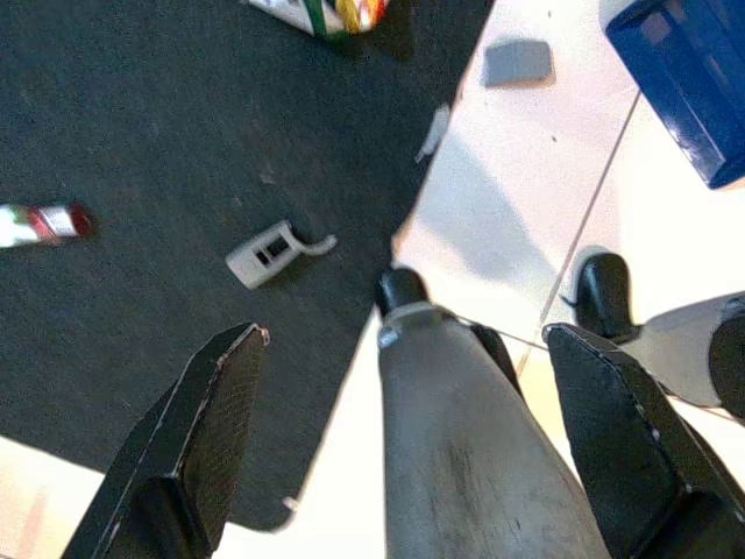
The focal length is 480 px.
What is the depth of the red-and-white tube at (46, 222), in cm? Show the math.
Actual size ~ 4.6 cm
Edge pixels: (46, 206), (46, 242)
Size in pixels = 242 - 206 = 36 px
Depth = focal length * actual size / size in pixels = 480 * 4.6 / 36 = 61.3 cm
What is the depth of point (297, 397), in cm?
65.5
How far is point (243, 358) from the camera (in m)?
0.10
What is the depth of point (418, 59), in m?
0.62
